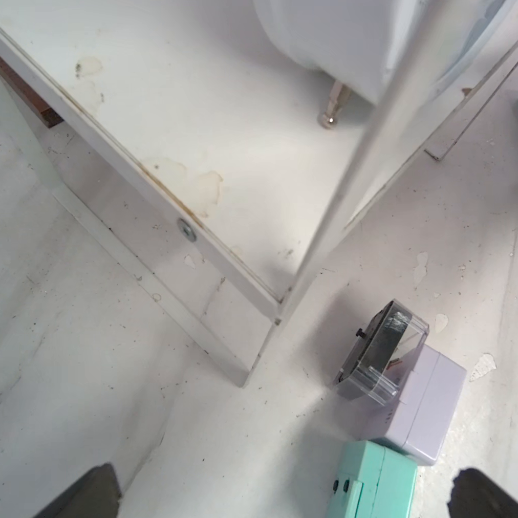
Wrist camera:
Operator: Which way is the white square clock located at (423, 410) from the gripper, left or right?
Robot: right
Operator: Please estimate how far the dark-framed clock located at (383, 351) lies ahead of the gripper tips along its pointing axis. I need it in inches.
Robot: 4.3
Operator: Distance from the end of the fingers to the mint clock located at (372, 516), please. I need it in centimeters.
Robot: 10.6
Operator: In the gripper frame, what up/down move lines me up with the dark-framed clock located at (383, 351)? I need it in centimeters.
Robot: 3.6 down
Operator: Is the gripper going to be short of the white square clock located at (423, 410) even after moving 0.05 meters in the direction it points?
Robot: yes
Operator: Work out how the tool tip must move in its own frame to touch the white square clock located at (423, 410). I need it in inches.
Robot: 3.0 to the right, 2.3 down and 3.4 forward
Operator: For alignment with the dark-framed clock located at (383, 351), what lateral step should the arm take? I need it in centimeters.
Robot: 5.7 to the right
